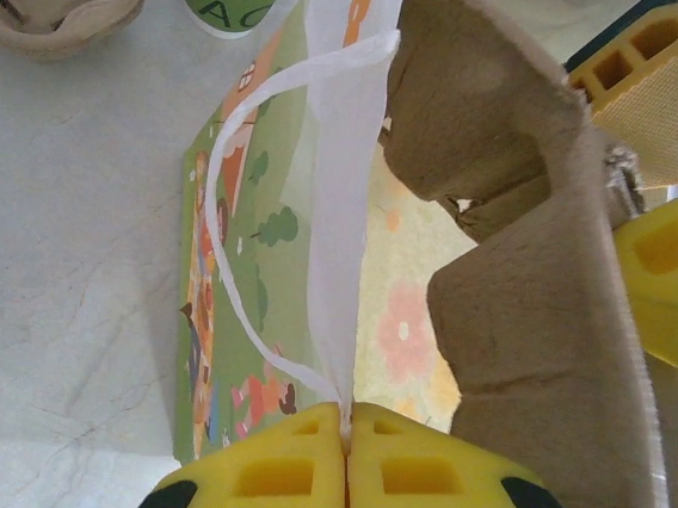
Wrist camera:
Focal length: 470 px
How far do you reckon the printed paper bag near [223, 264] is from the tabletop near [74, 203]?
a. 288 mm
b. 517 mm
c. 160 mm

c.

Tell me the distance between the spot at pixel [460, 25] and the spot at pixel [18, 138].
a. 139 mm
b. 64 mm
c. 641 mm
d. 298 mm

d.

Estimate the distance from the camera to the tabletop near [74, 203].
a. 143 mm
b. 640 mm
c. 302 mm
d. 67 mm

c.

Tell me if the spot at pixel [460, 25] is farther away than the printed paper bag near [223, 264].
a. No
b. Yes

a.

